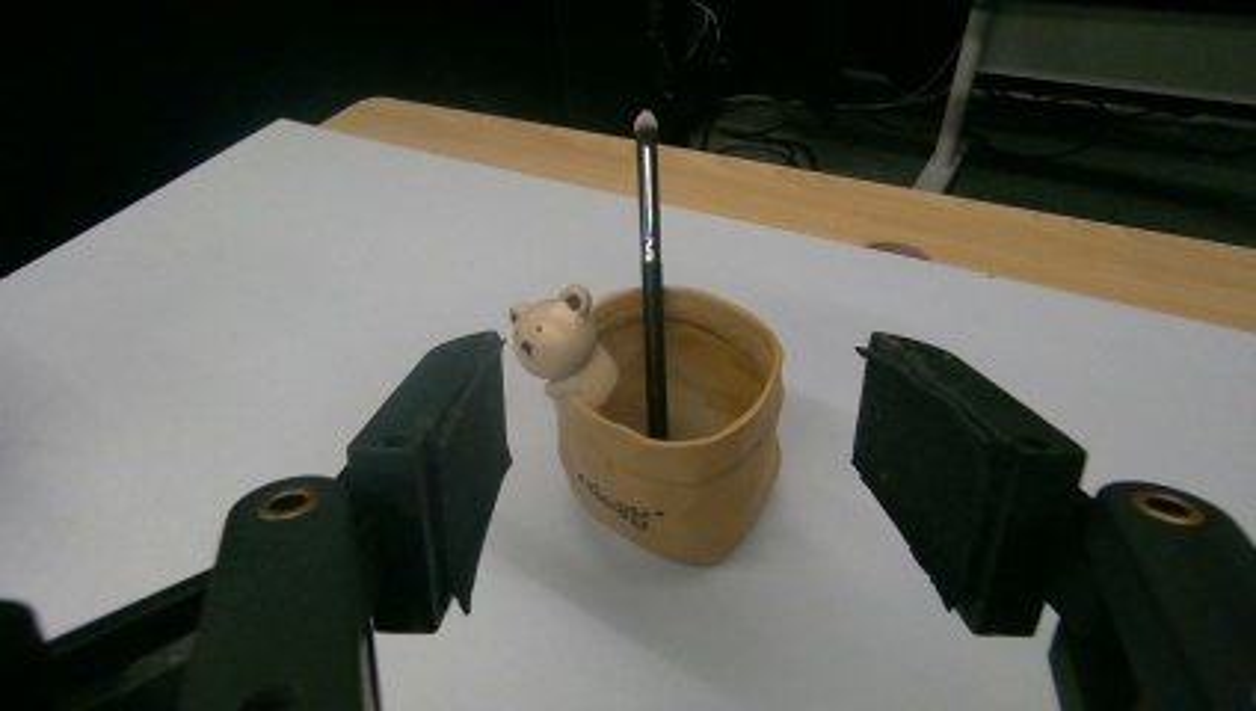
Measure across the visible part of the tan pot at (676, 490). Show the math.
True size ≈ 9.3 cm
Edges: (627, 538), (722, 299)
Size in the image = sqrt((722 - 627)^2 + (538 - 299)^2) = 257 px
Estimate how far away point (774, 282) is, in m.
0.35
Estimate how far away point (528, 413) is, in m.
0.31
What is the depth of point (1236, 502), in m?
0.23
